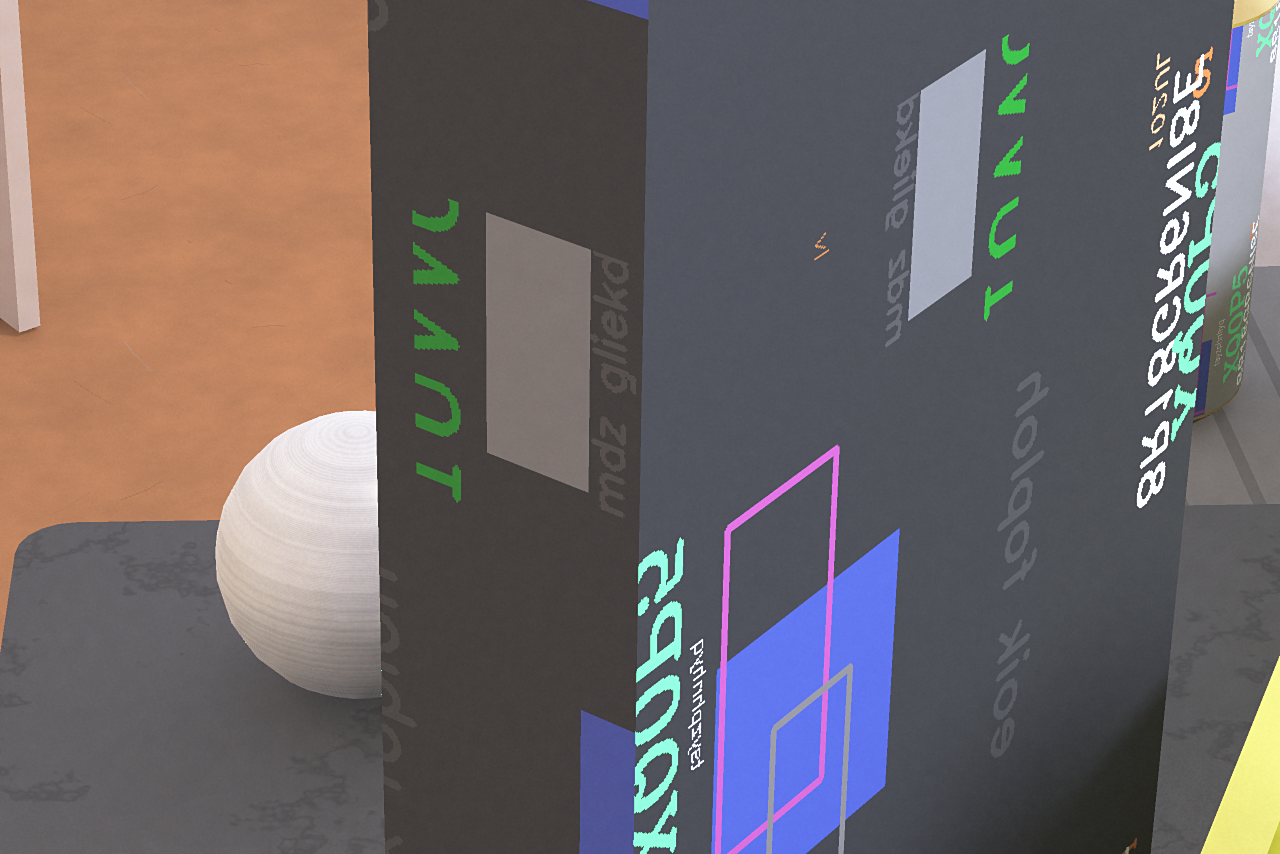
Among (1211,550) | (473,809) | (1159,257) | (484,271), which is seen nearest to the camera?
(484,271)

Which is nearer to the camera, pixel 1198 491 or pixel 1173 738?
pixel 1173 738

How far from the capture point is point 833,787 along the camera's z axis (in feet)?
2.418

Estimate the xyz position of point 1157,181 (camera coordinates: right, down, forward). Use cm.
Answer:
(9.8, -4.7, 77.0)

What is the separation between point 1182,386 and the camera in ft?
2.657

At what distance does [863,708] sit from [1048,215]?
0.096 metres

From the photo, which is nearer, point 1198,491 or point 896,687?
point 896,687

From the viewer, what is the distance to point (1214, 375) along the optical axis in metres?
1.060

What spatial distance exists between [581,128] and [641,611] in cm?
8.5

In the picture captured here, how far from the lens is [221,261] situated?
95.35 inches

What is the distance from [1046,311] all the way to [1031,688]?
0.087 m

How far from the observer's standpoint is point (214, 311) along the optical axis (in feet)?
7.772

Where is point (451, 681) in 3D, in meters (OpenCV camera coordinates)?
(-0.032, 0.043, 0.692)

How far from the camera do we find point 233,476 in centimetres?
221.0

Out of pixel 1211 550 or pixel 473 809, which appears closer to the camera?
pixel 473 809

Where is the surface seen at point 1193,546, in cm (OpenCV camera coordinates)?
(13.8, 3.0, 101.2)

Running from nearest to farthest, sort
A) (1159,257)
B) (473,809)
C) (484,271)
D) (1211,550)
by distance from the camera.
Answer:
(484,271) → (473,809) → (1159,257) → (1211,550)

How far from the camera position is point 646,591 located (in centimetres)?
65.7

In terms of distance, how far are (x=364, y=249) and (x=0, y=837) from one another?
155.0cm

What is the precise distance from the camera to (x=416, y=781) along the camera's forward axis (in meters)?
0.708

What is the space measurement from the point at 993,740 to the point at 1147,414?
2.82 inches

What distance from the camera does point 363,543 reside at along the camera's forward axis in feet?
2.978

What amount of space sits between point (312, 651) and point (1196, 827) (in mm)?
203
